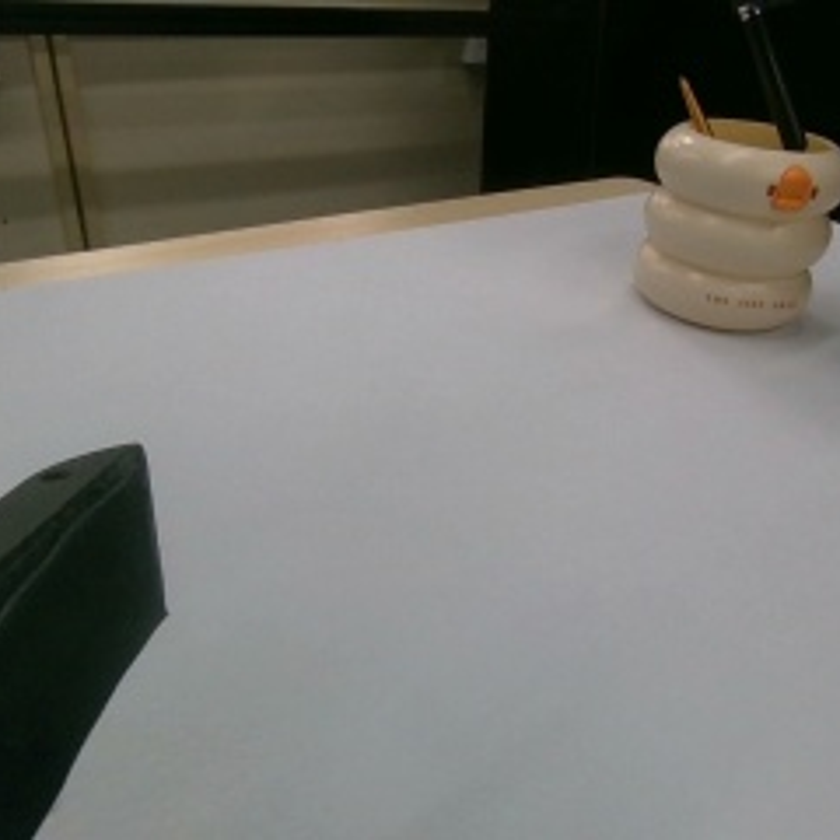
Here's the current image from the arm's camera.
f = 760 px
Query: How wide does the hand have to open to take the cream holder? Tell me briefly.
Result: Approximately 9.8 centimetres.
